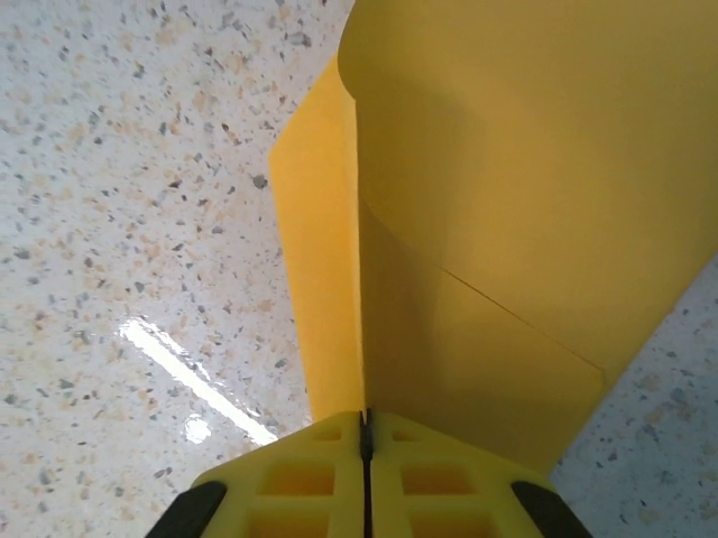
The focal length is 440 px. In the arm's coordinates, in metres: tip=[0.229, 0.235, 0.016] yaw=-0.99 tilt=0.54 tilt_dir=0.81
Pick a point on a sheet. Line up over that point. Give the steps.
Sheet: at (505, 168)
Where the gripper would land: (371, 425)
Error right in the image ≈ 0.031 m
Error up in the image ≈ 0.058 m
Image right, in the arm's axes = (cos(yaw), sin(yaw)) = (cos(-0.99), sin(-0.99)) = (0.549, -0.836)
Image up, in the arm's axes = (-sin(yaw), cos(yaw)) = (0.836, 0.549)
Move = error right * image right + error up * image up = 0.031 * (0.549, -0.836) + 0.058 * (0.836, 0.549) = (0.066, 0.006) m
Goal = tip + move = (0.229, 0.235) + (0.066, 0.006) = (0.295, 0.241) m
Length of the move = sqrt(0.066^2 + 0.006^2) = 0.066 m
Lined up before moving (within 0.02 m)? 0.066 >= 0.02, so no
